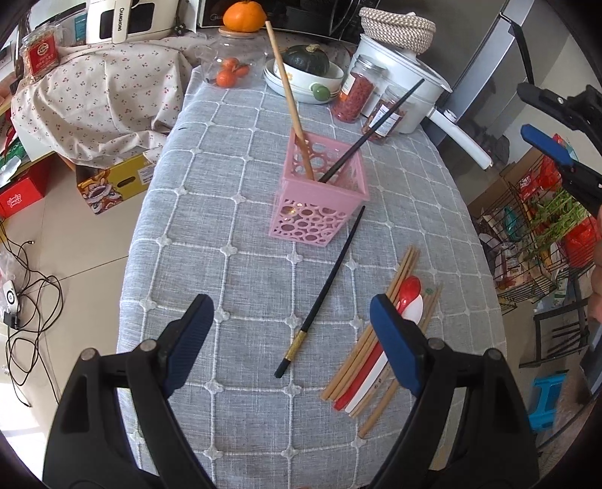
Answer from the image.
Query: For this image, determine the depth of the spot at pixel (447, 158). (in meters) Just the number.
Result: 0.732
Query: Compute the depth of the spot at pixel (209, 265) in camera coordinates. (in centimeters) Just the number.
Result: 22.4
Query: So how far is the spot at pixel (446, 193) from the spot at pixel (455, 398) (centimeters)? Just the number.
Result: 39.8
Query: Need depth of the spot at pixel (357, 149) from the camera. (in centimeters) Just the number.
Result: 21.8
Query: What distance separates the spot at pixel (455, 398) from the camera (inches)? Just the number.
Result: 7.8
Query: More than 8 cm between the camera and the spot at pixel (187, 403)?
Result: Yes.
